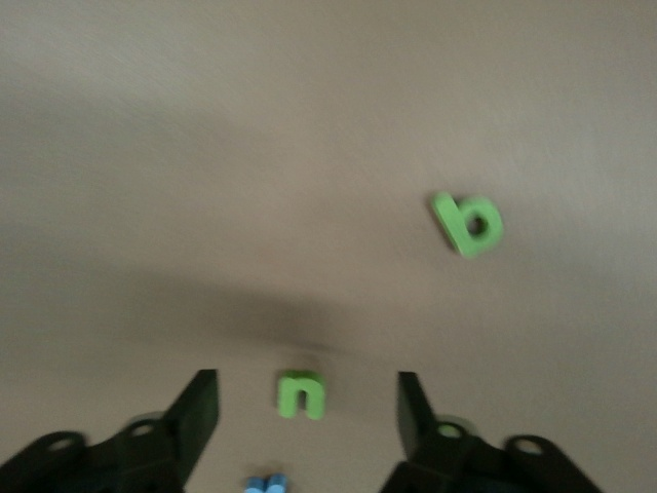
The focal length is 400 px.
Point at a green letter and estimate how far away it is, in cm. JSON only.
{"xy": [295, 382], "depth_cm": 20.1}
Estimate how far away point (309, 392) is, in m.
0.20
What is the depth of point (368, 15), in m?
0.17
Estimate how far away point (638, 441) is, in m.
0.22
